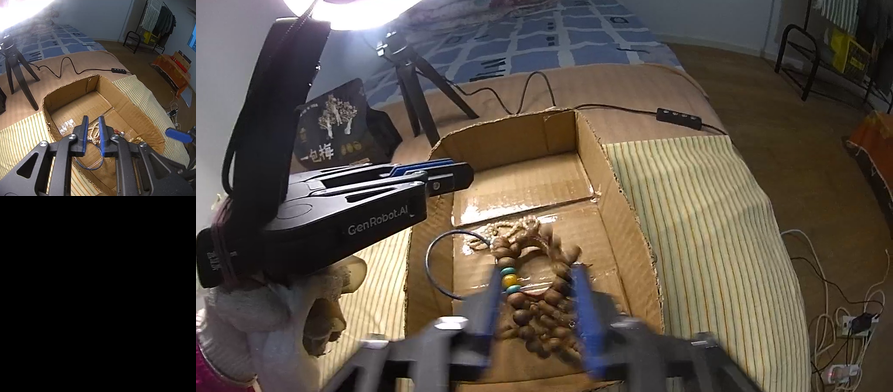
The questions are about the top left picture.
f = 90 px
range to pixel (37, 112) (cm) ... 21.2
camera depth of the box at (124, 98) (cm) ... 22.2
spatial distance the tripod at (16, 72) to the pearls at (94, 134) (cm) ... 23.2
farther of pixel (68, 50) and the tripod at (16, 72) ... pixel (68, 50)
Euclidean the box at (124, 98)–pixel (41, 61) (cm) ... 37.2
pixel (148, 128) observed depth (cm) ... 19.8
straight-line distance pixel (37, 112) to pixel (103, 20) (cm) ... 175.1
